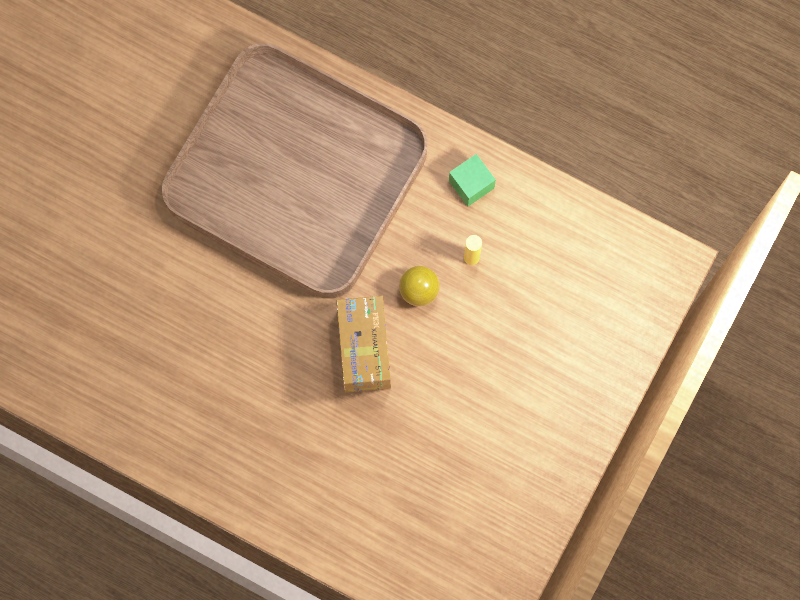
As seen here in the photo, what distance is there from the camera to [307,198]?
8.833ft

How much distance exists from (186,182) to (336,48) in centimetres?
85.3

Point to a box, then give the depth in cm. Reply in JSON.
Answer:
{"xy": [363, 344], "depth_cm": 257.7}

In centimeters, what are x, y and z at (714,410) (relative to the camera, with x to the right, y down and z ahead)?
(55.5, 19.5, 333.6)

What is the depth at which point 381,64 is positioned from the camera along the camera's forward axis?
3.469 meters

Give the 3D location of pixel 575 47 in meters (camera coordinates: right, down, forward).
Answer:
(0.323, -0.465, 3.475)

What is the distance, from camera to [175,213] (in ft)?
8.695

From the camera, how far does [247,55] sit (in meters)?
2.718

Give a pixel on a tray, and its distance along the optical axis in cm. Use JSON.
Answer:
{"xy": [295, 170], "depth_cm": 270.1}

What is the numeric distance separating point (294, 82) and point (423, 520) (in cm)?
65.7

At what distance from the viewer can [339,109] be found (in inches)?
107.07

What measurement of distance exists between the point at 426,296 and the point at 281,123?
0.338 meters

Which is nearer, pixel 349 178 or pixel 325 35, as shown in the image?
pixel 349 178

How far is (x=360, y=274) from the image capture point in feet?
8.760

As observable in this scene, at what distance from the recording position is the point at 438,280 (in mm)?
2633

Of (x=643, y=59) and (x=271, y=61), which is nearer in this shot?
(x=271, y=61)

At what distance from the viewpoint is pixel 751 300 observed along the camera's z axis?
3.376 meters

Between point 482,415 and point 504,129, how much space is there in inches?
37.11
